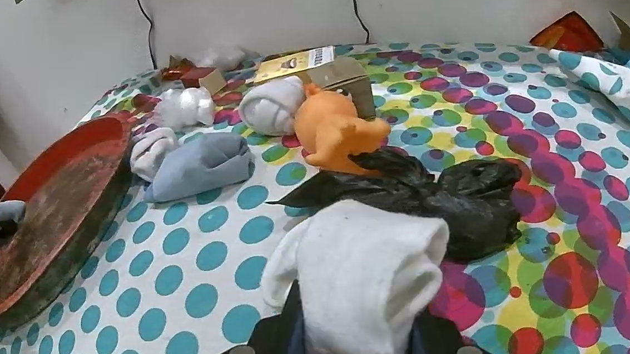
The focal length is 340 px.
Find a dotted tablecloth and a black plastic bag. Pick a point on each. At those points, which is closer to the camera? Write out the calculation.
Dotted tablecloth: at (610, 286), depth ≈ 14.2 cm
Black plastic bag: at (438, 203), depth ≈ 16.6 cm
Compare the depths: 14.2 < 16.6
Closer to the camera: dotted tablecloth
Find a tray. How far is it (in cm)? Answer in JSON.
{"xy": [82, 158], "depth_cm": 38.1}
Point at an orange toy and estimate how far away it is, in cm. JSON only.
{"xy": [338, 139], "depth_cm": 20.2}
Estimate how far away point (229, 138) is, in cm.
25.4
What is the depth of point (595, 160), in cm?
20.4
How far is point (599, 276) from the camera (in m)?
0.148
